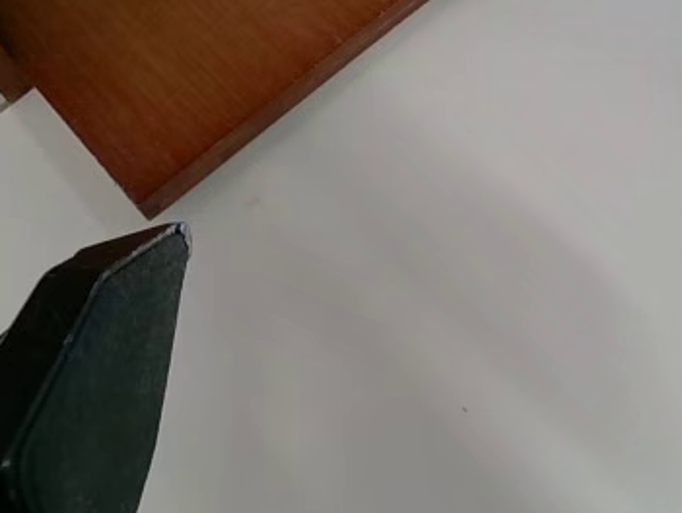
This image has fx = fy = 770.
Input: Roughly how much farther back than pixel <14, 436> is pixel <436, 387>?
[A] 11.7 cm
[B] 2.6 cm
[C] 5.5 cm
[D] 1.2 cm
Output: A
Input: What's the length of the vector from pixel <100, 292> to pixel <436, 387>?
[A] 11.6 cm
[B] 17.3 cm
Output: A
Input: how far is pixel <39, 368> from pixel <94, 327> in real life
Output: 0.7 cm
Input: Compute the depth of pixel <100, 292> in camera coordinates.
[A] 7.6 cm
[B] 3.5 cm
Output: A
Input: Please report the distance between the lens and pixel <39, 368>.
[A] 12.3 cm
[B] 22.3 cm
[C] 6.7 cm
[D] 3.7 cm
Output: C
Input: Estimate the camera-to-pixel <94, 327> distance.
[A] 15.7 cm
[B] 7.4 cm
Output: B
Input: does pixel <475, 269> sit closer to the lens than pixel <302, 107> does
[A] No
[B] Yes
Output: B
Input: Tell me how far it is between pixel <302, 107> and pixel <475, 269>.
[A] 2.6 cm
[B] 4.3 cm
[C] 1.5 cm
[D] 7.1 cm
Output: D
